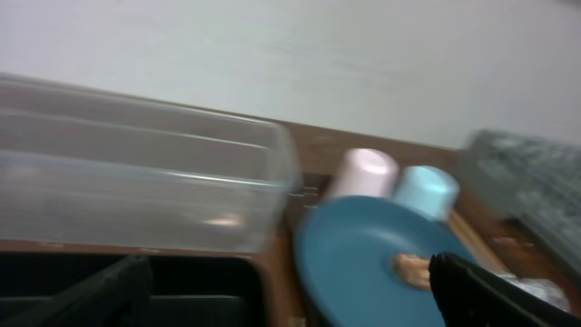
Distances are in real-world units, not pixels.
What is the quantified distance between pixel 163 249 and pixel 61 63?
0.434 metres

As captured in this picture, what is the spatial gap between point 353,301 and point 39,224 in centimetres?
28.9

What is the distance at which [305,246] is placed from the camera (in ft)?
0.942

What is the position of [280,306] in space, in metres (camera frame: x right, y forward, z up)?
(-0.011, 0.266, -0.129)

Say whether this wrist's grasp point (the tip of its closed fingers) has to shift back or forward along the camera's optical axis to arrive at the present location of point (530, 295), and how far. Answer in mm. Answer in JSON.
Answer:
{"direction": "back", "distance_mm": 28}

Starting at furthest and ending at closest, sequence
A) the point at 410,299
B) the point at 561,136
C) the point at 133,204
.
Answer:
the point at 561,136 → the point at 410,299 → the point at 133,204

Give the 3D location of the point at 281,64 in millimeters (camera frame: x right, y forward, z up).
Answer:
(-21, 558, 189)

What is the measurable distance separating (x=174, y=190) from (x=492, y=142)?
1.795 feet

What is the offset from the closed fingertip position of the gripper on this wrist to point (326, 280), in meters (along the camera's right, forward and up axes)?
(0.034, 0.198, -0.082)

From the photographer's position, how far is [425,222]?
1.147ft

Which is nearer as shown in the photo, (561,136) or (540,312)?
(540,312)

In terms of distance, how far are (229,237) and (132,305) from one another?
8.27 inches

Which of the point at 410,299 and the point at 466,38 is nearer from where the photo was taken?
the point at 410,299

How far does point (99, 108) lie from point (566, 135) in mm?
1017

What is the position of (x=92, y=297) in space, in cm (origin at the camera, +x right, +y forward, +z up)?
(-4.6, 6.6, -3.0)

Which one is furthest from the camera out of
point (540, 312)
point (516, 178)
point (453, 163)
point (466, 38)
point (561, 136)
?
point (561, 136)

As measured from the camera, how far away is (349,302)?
28.1 centimetres

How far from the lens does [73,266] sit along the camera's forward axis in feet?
0.719

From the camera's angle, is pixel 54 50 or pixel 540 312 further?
pixel 54 50

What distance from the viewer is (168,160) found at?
0.353 metres

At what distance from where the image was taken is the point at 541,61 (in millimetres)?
637

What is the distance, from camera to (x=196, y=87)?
55.7 centimetres

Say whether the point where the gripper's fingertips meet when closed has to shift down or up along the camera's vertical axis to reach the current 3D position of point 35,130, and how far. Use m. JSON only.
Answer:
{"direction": "up", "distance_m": 0.070}

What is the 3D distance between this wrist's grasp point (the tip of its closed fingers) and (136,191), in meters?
0.188

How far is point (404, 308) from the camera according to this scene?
0.952ft

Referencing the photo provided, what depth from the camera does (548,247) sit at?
42.0 cm

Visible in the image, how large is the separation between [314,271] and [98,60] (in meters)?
0.510
